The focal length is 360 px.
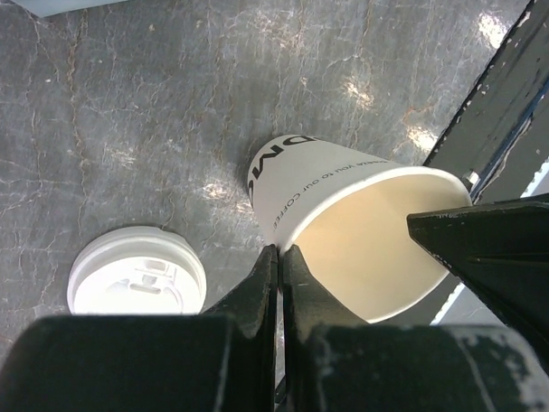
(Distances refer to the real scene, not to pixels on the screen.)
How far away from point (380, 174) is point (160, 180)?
151mm

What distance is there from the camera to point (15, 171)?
0.678ft

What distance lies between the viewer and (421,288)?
16.9 cm

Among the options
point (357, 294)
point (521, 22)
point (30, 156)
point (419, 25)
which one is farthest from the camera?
point (521, 22)

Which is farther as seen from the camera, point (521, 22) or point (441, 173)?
point (521, 22)

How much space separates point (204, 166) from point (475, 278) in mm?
169

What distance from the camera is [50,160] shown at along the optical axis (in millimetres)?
210

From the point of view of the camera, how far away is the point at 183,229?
248mm

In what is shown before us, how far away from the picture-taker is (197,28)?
0.206m

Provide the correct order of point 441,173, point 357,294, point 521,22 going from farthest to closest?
1. point 521,22
2. point 357,294
3. point 441,173

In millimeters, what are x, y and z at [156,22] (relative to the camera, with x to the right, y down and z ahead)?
(-66, -103, 199)

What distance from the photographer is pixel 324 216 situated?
22.2 cm

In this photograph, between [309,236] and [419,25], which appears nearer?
[309,236]

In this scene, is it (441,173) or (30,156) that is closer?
(441,173)

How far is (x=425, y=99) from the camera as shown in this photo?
266 mm

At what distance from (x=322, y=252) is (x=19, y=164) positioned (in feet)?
0.596

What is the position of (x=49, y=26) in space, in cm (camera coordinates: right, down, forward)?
(-11.8, -9.4, 18.7)

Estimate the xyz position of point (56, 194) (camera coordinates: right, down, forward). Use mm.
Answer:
(-132, -7, 217)

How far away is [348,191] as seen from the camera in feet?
0.429

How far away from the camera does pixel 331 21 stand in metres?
0.226

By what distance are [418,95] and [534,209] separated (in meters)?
0.167

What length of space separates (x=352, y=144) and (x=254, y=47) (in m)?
0.097

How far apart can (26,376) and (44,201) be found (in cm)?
22.1
